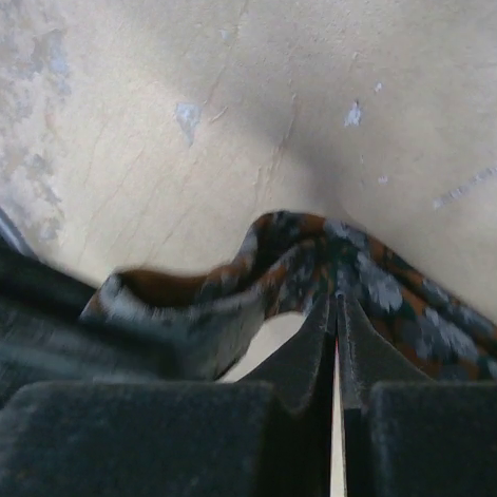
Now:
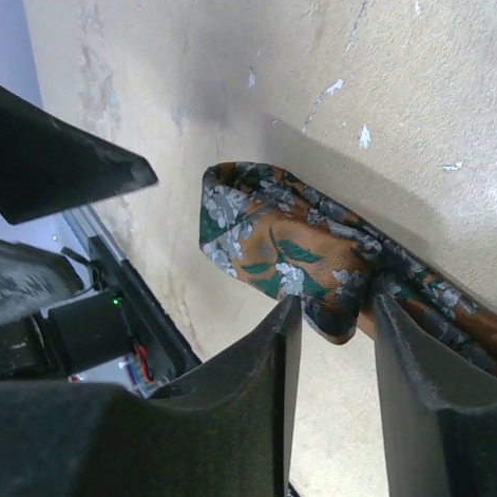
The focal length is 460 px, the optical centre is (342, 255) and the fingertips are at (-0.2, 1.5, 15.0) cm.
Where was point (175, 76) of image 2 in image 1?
[198, 69]
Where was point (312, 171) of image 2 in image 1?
[438, 259]
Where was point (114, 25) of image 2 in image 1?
out of view
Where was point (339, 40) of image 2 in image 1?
out of view
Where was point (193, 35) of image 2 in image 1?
[252, 27]
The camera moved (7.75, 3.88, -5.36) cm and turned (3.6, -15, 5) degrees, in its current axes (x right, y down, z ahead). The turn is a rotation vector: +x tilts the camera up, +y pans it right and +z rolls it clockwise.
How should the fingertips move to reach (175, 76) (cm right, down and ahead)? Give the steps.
Same point in image 1: (198, 69)
Lens distortion: small
Corrected for the turn = (198, 69) rotated by (-3.6, 15, -5) degrees = (311, 117)
Parallax in x = 311 − 175 = 136 px
Pixels from centre = 311 − 342 = -31 px
Depth = (focal length × move right − pixels from centre × move ahead) / parallax = (460 × 7.75 − (-31) × (-5.36)) / 136 = (3565 − 166.16) / 136 = 3398.84 / 136 = 25.0 cm
Right of the camera = (x − centre x) × depth / focal length = (175 − 342) × 25.0 / 460 = -9.1 cm
Down from the camera = (y − centre y) × depth / focal length = (76 − 255) × 25.0 / 460 = -9.7 cm
From the fingertips = (right, down, depth) − fingertips = (-9.1, -9.7, 25.0) − (-0.2, 1.5, 15.0) = (-8.9, -11.2, 10.0) cm
Between the fingers? no
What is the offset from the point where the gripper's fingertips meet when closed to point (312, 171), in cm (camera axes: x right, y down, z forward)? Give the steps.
Same point in image 1: (438, 259)
Lens distortion: small
Corrected for the turn = (438, 259) rotated by (-3.6, 15, -5) degrees = (576, 275)
Parallax in x = 576 − 312 = 264 px
Pixels from centre = 576 − 342 = 234 px
Depth = (focal length × move right − pixels from centre × move ahead) / parallax = (460 × 7.75 − 234 × (-5.36)) / 264 = (3565 − (-1254.24)) / 264 = 4819.24 / 264 = 18.3 cm
Right of the camera = (x − centre x) × depth / focal length = (312 − 342) × 18.3 / 460 = -1.2 cm
Down from the camera = (y − centre y) × depth / focal length = (171 − 255) × 18.3 / 460 = -3.3 cm
From the fingertips = (right, down, depth) − fingertips = (-1.2, -3.3, 18.3) − (-0.2, 1.5, 15.0) = (-1.0, -4.8, 3.3) cm
Between the fingers? no
